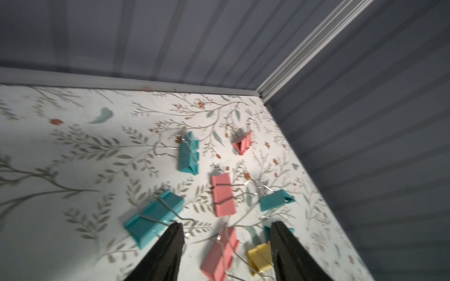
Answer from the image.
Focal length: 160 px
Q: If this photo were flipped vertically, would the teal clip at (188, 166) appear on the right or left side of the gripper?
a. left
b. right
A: a.
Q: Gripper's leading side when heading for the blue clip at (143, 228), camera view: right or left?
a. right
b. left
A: b.
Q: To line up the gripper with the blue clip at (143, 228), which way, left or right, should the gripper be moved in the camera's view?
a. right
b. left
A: b.
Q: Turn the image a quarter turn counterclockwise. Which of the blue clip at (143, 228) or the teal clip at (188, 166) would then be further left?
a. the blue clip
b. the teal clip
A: b.
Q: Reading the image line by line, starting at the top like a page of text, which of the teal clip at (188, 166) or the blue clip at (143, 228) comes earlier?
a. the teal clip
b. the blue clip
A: a.
